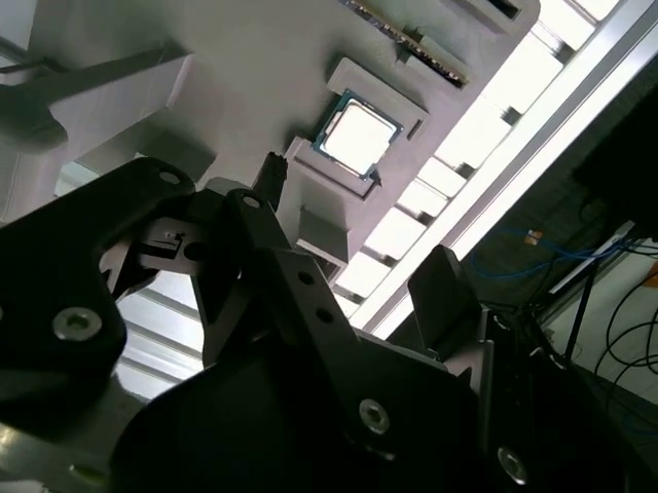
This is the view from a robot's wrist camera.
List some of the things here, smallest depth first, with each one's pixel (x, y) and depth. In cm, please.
- black cable: [590, 280]; 109.3 cm
- blue cable: [564, 255]; 127.3 cm
- black cable: [643, 362]; 134.1 cm

